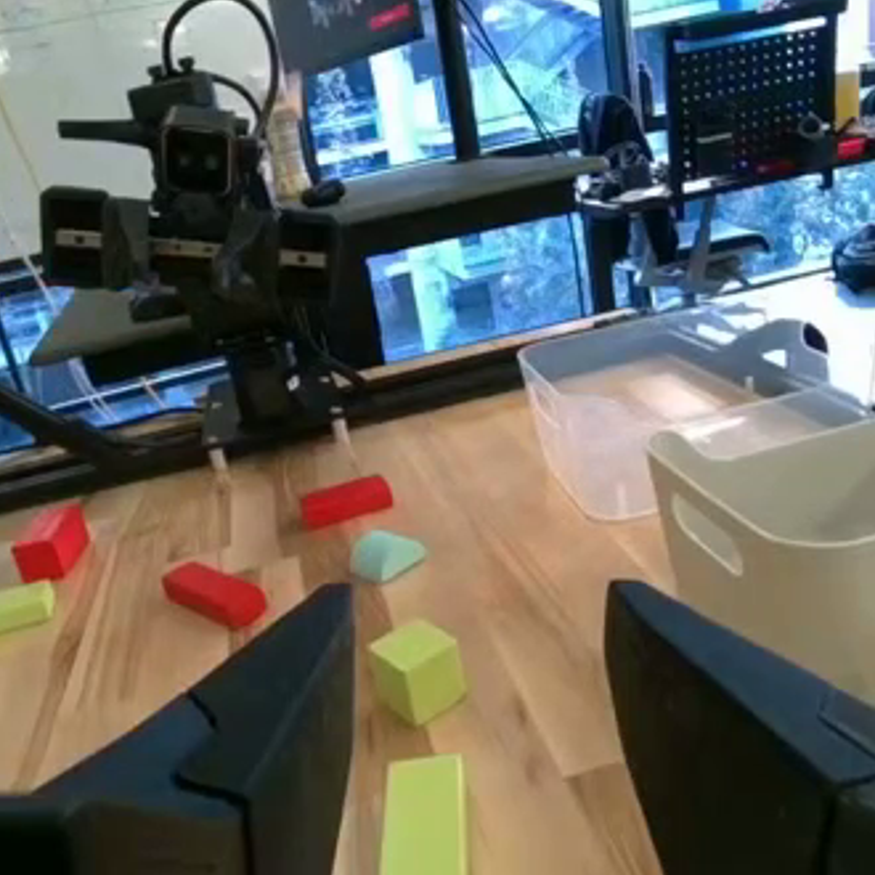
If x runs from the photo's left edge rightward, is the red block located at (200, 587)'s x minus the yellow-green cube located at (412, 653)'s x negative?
yes

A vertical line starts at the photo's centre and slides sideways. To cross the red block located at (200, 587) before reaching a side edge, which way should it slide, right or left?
left

